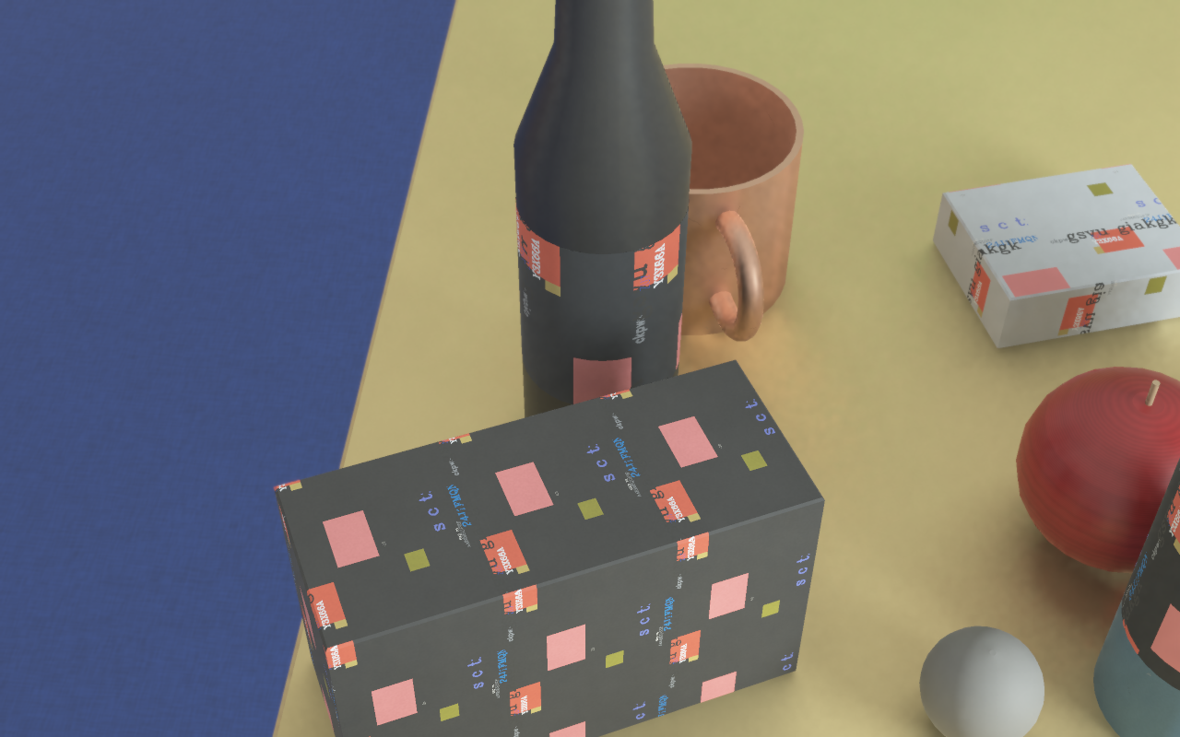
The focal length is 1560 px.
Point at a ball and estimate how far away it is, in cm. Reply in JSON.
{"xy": [982, 684], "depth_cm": 49.3}
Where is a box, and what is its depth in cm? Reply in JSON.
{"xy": [1062, 254], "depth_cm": 65.0}
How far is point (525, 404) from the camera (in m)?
0.606
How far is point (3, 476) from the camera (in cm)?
141.3
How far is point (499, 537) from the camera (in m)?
0.462
